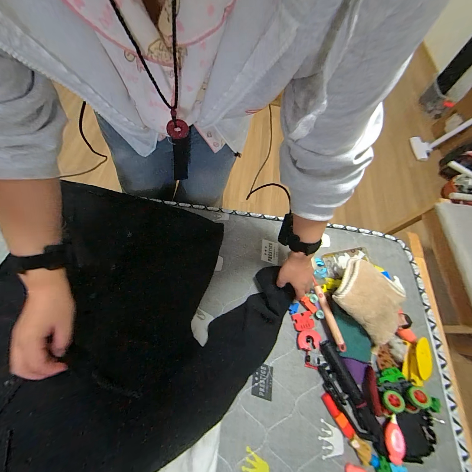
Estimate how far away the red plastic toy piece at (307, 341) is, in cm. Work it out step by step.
Endpoints: (296, 340), (321, 340)
Actual span ~ 6.2 cm
Span in pixels = 321 - 296 = 25 px
Focal length ~ 210 px
Depth = focal length * actual span / span in pixels = 210 * 6.2 / 25 = 52.1 cm
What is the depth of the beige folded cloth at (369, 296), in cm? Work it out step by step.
Endpoints: (344, 272), (398, 327)
Actual span ~ 17.8 cm
Span in pixels = sqrt((398 - 344)**2 + (327 - 272)**2) = 77 px
Depth = focal length * actual span / span in pixels = 210 * 17.8 / 77 = 48.5 cm
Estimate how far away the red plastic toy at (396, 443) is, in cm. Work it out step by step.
Endpoints: (389, 420), (401, 465)
Actual span ~ 9.8 cm
Span in pixels = sqrt((401 - 389)**2 + (465 - 420)**2) = 47 px
Depth = focal length * actual span / span in pixels = 210 * 9.8 / 47 = 43.8 cm
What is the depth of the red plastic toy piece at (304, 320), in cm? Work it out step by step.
Endpoints: (293, 324), (313, 319)
Actual span ~ 5.3 cm
Span in pixels = sqrt((313 - 293)**2 + (324 - 319)**2) = 21 px
Depth = focal length * actual span / span in pixels = 210 * 5.3 / 21 = 53.0 cm
